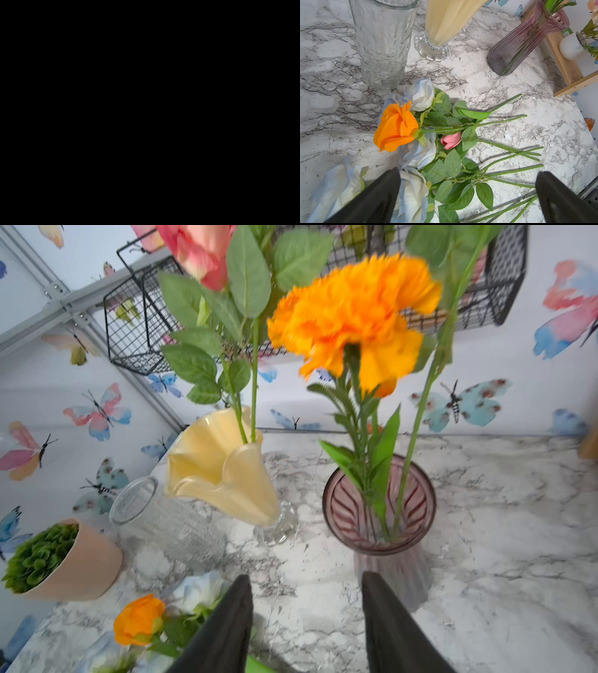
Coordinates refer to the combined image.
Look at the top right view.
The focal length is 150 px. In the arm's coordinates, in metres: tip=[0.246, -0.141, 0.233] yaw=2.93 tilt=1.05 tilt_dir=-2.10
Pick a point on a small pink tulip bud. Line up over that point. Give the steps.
Small pink tulip bud: pixel (450, 140)
Where the gripper would land: (417, 179)
Gap right in the image ≈ 0.045 m
Gap up in the image ≈ 0.056 m
Image right, in the arm's axes = (cos(yaw), sin(yaw)) = (cos(2.93), sin(2.93)) = (-0.978, 0.210)
Image up, in the arm's axes = (-sin(yaw), cos(yaw)) = (-0.210, -0.978)
Move = gap right * image right + gap up * image up = 0.045 * (-0.978, 0.210) + 0.056 * (-0.210, -0.978) = (-0.056, -0.045) m
New position = tip + move = (0.246, -0.141) + (-0.056, -0.045) = (0.190, -0.186) m
Distance to move = sqrt((-0.056)^2 + (-0.045)^2) = 0.072 m
Lined up to begin with (within 0.02 m)? 0.072 >= 0.02, so no
